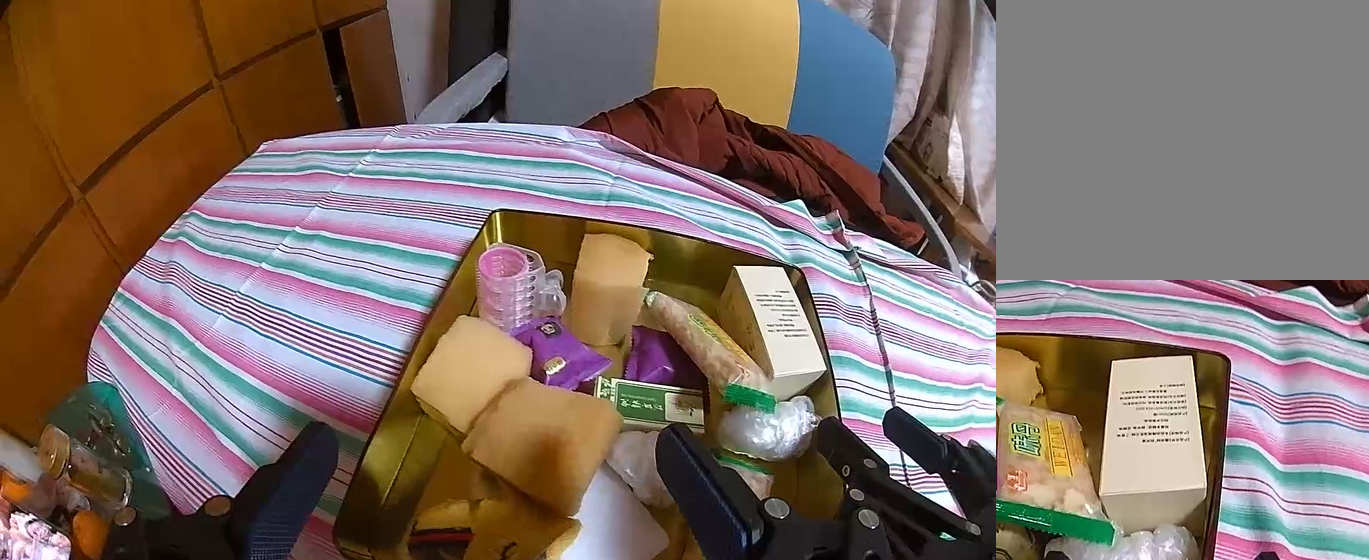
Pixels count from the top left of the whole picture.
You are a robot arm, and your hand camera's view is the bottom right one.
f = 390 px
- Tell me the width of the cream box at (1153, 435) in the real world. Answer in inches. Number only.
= 2.0
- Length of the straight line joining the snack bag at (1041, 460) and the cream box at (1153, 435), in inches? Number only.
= 2.3
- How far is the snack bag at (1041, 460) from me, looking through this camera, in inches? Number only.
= 7.5
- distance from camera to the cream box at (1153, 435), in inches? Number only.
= 7.8
